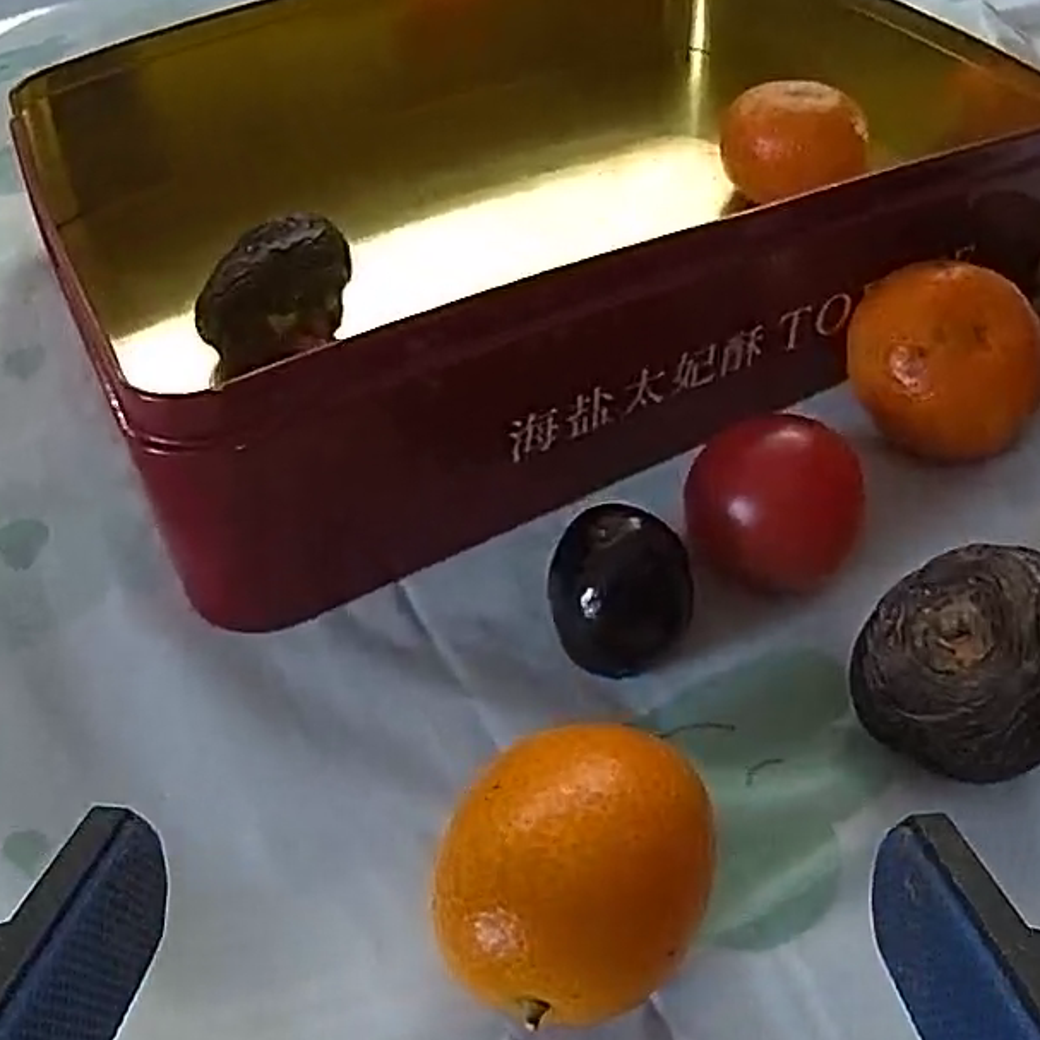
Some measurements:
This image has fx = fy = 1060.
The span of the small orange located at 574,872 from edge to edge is 1.4 inches.
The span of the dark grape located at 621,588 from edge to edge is 0.9 inches.
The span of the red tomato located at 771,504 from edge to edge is 1.2 inches.
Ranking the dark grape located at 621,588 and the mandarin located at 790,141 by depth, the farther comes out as the mandarin.
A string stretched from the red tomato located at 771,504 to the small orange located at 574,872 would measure 2.9 inches.
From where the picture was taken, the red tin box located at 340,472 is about 6.4 inches away.
